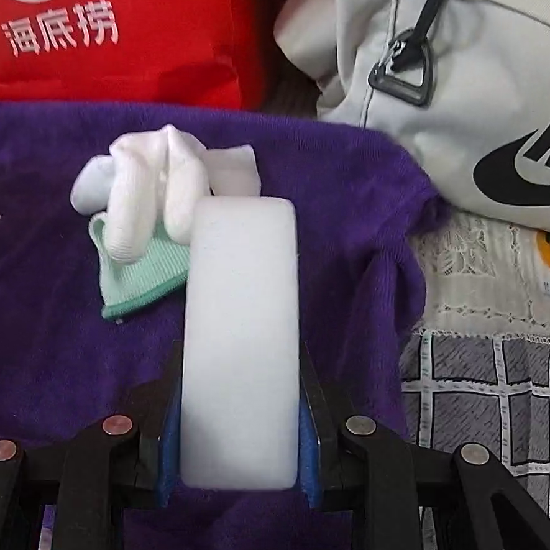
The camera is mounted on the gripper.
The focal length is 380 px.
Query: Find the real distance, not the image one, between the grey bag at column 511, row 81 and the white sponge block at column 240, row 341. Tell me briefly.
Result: ~0.166 meters
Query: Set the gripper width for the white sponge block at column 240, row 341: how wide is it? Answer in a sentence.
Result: My estimate is 0.031 meters.
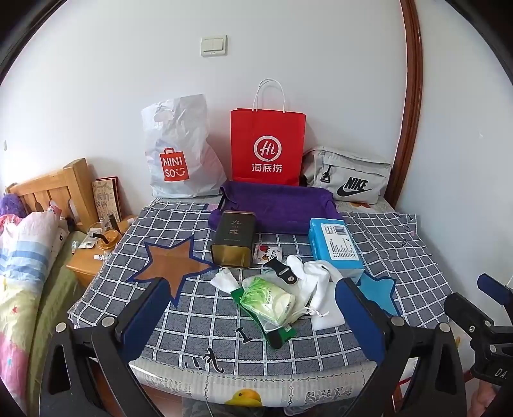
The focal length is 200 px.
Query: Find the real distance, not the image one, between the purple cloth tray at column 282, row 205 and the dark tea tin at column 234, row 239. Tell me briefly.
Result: ~0.262 meters
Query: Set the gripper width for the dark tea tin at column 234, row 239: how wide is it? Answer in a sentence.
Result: My estimate is 0.076 meters.
